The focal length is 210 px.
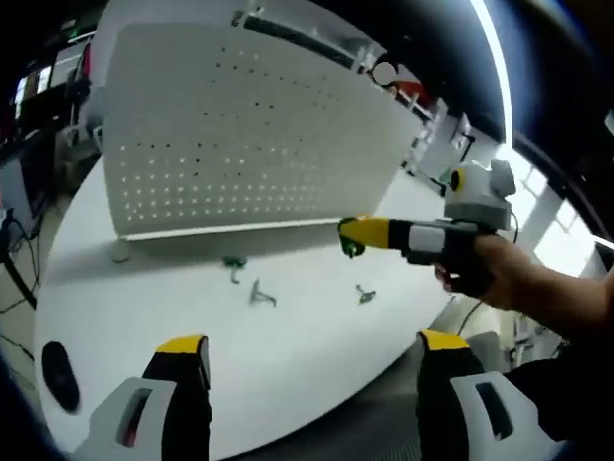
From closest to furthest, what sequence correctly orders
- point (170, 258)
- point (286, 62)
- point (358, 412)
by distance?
point (358, 412)
point (286, 62)
point (170, 258)

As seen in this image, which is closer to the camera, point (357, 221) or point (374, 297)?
point (357, 221)

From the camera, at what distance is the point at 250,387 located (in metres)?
0.207

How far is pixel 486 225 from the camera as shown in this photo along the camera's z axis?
0.144 m

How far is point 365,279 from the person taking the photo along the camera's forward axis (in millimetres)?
449

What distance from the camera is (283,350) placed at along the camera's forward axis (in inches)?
10.46

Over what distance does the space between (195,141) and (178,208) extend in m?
0.126

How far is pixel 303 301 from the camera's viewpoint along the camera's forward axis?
1.148 feet

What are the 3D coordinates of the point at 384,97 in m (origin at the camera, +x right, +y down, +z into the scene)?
(0.172, -0.301, 0.384)

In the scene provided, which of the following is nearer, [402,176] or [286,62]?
[286,62]

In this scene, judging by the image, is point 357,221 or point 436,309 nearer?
point 357,221

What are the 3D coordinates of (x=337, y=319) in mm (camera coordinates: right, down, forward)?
(53, 153, 342)

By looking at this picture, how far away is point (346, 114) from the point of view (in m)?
0.376

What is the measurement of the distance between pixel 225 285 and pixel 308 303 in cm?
14.5

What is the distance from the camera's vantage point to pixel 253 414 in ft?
0.582

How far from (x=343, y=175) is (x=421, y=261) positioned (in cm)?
35.5

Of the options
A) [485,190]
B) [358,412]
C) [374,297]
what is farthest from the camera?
[374,297]

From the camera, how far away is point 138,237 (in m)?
0.313

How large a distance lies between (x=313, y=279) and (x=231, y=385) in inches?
9.77

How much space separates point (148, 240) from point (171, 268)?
0.088m

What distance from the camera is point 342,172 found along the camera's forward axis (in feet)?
1.592

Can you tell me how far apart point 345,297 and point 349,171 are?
293 mm

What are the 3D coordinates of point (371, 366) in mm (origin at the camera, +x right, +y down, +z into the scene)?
(104, 220, 280)
